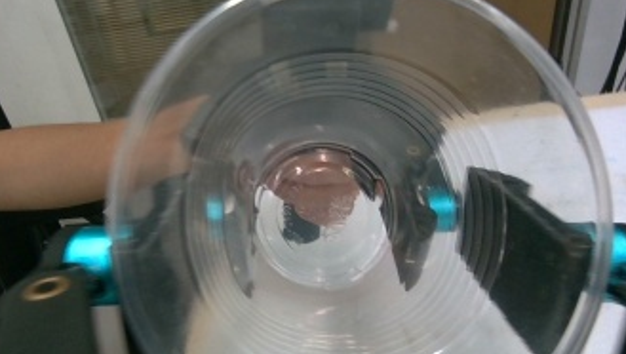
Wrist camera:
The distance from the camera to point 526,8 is 1.79 metres.
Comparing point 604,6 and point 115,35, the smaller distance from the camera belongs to point 604,6.
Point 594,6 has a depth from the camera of 1.76 metres.
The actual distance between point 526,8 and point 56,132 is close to 1.93 metres.
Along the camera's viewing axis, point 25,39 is 2.01 metres out.
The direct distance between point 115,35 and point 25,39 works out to 0.45 metres.
